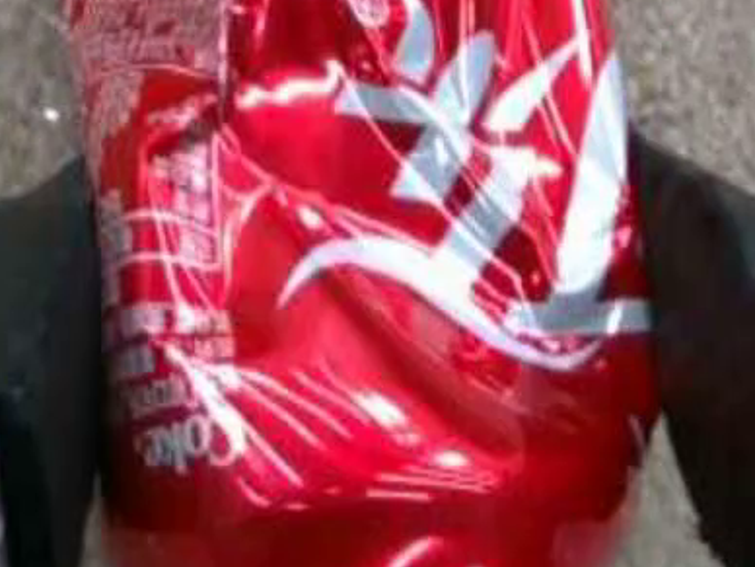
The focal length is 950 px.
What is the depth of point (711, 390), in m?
0.101
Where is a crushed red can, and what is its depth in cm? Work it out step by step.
Location: (347, 82)
Edge pixels: (78, 82), (611, 33)
Size in pixels = √((611 - 78)² + (82 - 33)²) = 535 px
Real size ≈ 6.5 cm
Depth = focal length · real size / size in pixels = 950 · 6.5 / 535 = 11.5 cm
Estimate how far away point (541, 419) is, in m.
0.104
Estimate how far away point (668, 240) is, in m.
0.110
